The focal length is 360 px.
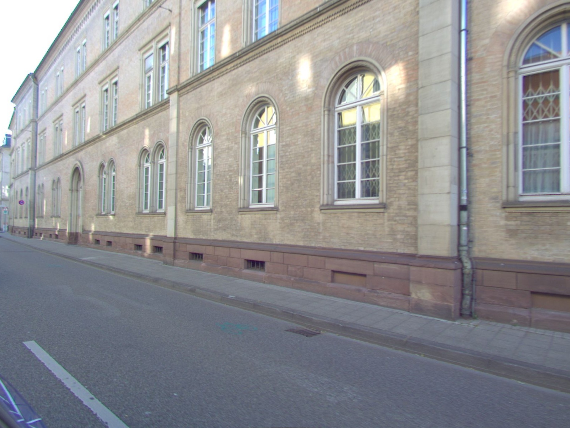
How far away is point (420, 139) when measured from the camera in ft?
19.7

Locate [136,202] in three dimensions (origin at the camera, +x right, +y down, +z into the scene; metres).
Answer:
(-6.37, -0.46, 15.29)

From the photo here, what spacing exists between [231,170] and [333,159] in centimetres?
347

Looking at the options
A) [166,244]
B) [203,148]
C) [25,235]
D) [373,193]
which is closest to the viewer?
[373,193]

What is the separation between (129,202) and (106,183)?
3.33 m

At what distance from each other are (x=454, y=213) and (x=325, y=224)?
264 cm

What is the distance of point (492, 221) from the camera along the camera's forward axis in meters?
5.53

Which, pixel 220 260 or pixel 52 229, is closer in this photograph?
pixel 220 260

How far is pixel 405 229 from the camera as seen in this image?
6167 mm

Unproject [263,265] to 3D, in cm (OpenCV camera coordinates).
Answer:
(-55, 129, 914)

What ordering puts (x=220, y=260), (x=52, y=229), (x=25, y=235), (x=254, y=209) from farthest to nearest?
(x=25, y=235), (x=52, y=229), (x=220, y=260), (x=254, y=209)

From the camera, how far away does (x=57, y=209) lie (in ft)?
84.9

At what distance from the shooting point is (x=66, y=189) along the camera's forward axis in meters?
23.9

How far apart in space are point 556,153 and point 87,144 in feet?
71.3

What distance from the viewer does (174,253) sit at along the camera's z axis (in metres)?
11.9

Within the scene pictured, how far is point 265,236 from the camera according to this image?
346 inches

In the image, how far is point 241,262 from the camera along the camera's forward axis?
30.6ft

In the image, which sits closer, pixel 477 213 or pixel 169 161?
pixel 477 213

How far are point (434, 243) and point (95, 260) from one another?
43.5ft

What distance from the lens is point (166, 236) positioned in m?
12.4

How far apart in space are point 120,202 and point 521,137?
16.0m

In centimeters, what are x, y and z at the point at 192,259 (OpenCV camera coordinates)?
(-292, 141, 1128)

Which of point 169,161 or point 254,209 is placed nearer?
point 254,209
